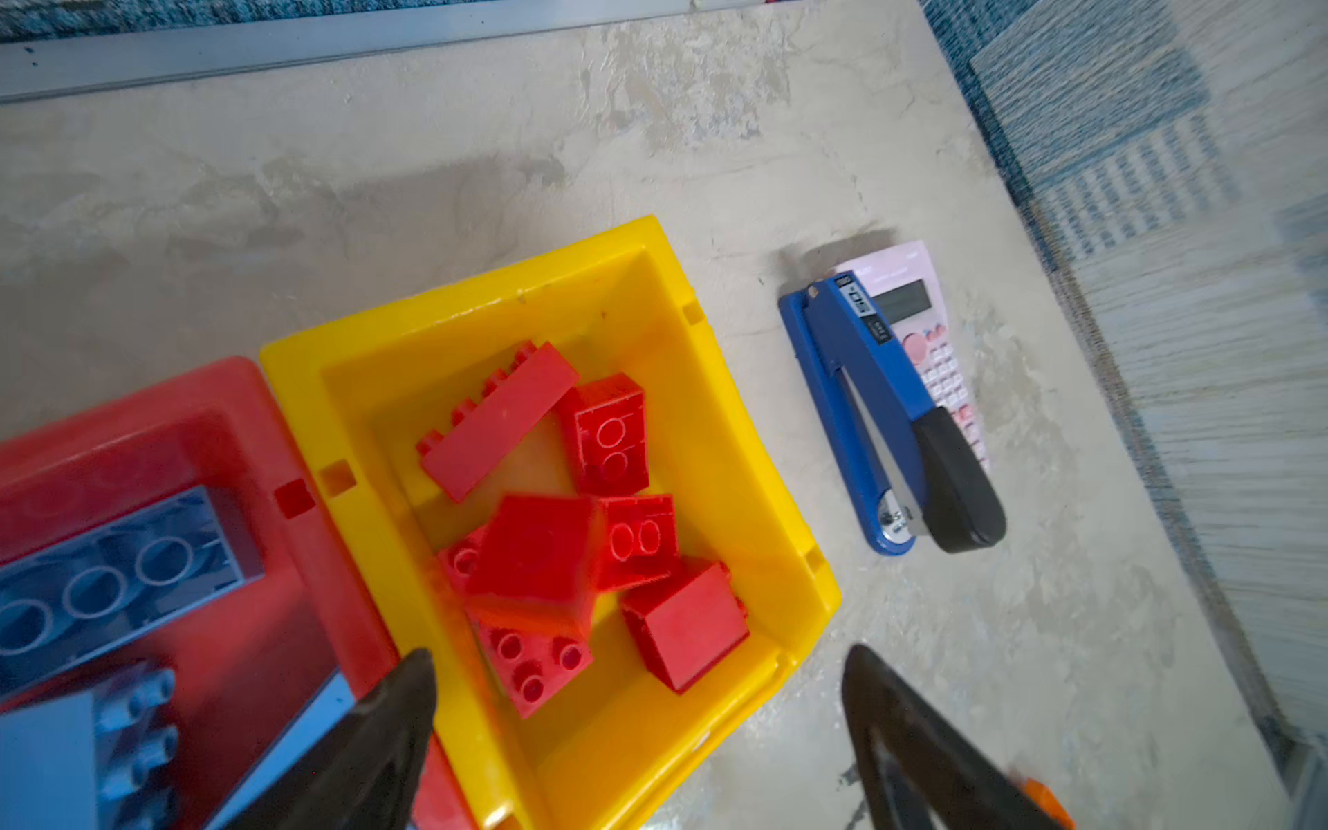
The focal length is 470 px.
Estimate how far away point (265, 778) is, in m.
0.129
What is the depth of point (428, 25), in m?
0.242
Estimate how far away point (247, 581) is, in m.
0.145
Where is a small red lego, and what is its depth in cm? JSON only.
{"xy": [685, 615], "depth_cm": 18.1}
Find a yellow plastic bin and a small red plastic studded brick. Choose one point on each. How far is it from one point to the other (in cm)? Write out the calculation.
Yellow plastic bin: at (371, 378), depth ≈ 13.4 cm
Small red plastic studded brick: at (537, 664), depth ≈ 16.9 cm
Gap across the image ≈ 10.4 cm
Depth gap = 16.9 - 13.4 = 3.5 cm
Distance = √(gap across the image² + depth gap²) = √(10.4² + 3.5²) = 11.0 cm
